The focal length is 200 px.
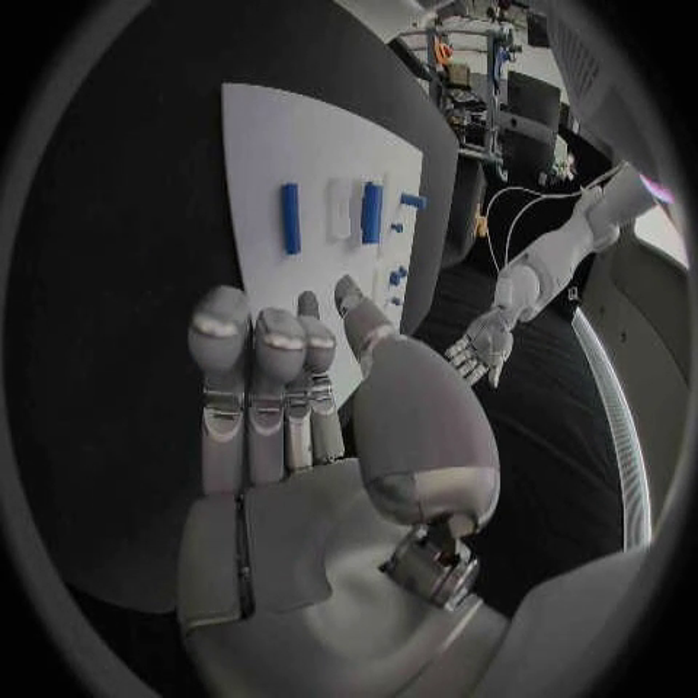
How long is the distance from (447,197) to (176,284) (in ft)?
2.479

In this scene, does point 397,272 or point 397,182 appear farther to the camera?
point 397,272

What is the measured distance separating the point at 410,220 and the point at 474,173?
121.6 cm

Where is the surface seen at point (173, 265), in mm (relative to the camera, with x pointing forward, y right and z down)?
(103, -120, -47)

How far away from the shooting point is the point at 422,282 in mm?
600

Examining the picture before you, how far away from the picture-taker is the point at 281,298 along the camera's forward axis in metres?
0.191

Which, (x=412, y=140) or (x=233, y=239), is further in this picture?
(x=412, y=140)

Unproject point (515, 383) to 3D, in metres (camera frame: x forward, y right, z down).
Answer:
(1.036, 1.203, 0.196)

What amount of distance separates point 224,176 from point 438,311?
5.976 feet

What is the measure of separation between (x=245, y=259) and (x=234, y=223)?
2.6 cm

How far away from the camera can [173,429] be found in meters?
0.134

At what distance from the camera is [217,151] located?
9.5 centimetres

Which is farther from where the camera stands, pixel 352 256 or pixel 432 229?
pixel 432 229

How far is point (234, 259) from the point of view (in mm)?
140

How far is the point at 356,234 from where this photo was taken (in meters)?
0.246

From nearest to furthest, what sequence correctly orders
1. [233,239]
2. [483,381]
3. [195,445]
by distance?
[233,239]
[195,445]
[483,381]

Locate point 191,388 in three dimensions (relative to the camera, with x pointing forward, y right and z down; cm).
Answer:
(14.1, -13.5, 2.9)

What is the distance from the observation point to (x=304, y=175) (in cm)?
15.5

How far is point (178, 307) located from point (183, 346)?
27 mm

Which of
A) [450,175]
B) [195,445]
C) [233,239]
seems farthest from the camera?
[450,175]

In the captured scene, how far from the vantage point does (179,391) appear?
133mm

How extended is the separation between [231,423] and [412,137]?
0.428 meters

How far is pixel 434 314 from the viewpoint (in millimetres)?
1604
